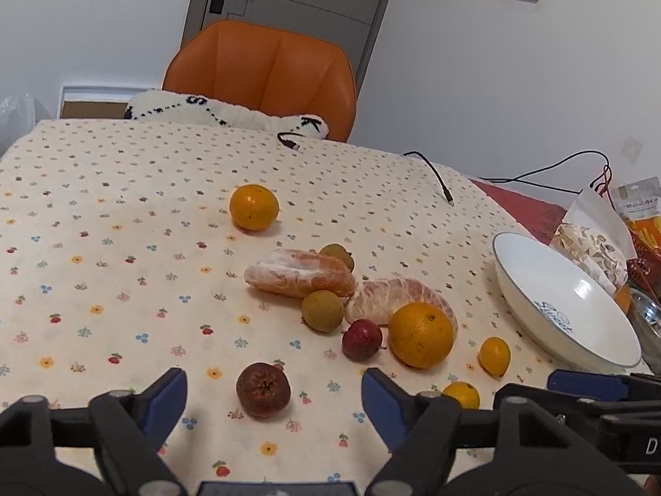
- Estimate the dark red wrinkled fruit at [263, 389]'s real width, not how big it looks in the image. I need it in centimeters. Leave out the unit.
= 2.5
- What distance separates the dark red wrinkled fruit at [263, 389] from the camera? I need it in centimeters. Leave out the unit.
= 17.8
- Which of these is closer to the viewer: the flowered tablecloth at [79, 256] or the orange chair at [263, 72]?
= flowered tablecloth
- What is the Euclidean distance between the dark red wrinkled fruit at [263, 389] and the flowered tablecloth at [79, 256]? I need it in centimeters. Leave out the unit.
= 15.8
